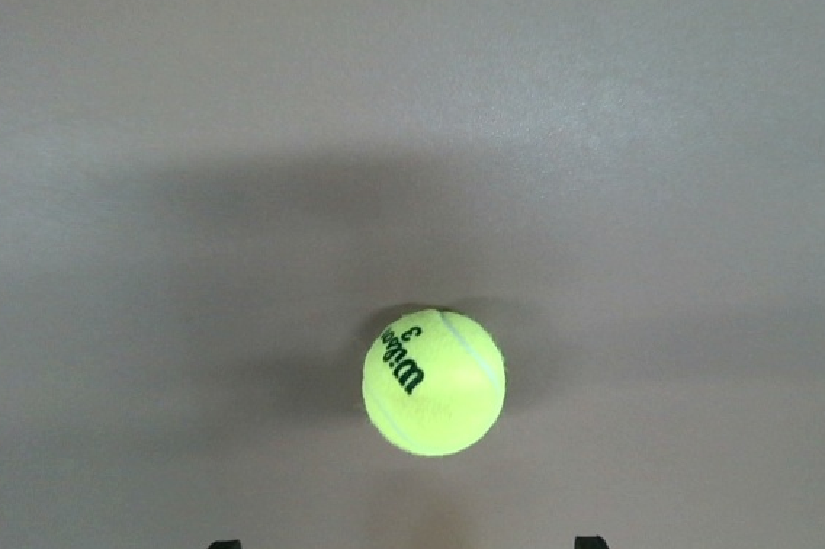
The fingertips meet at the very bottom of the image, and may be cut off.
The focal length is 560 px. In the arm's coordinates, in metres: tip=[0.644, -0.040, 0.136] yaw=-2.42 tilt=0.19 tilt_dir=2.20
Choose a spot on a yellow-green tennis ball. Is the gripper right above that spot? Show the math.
Yellow-green tennis ball: at (435, 366)
Spot straight below the gripper: (422, 426)
Gap right in the picture ≈ 0.006 m
Gap up in the picture ≈ 0.024 m
Picture right, in the arm's axes = (cos(yaw), sin(yaw)) = (cos(-2.42), sin(-2.42)) = (-0.751, -0.661)
Picture up, in the arm's axes = (-sin(yaw), cos(yaw)) = (0.661, -0.751)
Move = gap right × picture right + gap up × picture up = 0.006 × (-0.751, -0.661) + 0.024 × (0.661, -0.751) = (0.011, -0.022) m
Target = tip + move = (0.644, -0.040) + (0.011, -0.022) = (0.655, -0.062) m
Distance to move = √(0.011² + (-0.022)²) = 0.025 m
Lined up (within 0.02 m)? 0.025 ≥ 0.02, so no
